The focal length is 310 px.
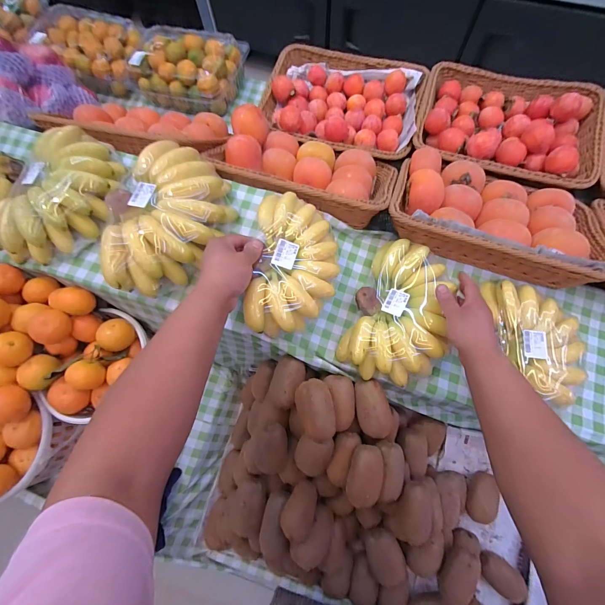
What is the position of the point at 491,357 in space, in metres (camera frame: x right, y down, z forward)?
(0.215, 0.062, 0.357)

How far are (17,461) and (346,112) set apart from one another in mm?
827

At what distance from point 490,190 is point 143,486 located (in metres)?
0.646

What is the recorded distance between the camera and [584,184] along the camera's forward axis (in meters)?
0.544

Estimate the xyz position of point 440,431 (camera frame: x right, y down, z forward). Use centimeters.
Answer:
(25.1, 23.4, 56.9)

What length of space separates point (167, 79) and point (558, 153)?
2.516 ft

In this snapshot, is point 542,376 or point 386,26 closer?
point 542,376

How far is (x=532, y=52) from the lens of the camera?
1.056 m

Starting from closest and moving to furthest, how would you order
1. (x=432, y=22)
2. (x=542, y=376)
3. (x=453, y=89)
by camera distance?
(x=542, y=376) → (x=453, y=89) → (x=432, y=22)

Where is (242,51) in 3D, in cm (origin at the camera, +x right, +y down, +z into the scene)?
(-12.9, -53.9, 67.1)

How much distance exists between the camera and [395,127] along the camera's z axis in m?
0.634

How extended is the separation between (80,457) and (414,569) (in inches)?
20.54

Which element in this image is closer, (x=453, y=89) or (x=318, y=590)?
(x=318, y=590)

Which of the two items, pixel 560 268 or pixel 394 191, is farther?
pixel 394 191

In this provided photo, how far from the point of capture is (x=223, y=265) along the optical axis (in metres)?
0.362

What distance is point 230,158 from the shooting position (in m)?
0.559

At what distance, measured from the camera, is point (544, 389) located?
39.9cm

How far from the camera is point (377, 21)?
1.124 m

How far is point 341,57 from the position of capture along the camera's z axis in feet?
2.185

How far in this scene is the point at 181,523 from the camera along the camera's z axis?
524 mm

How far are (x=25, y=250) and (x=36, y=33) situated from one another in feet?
1.842

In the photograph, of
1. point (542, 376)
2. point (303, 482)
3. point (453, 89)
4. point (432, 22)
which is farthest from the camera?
point (432, 22)

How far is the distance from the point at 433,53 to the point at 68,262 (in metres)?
1.369
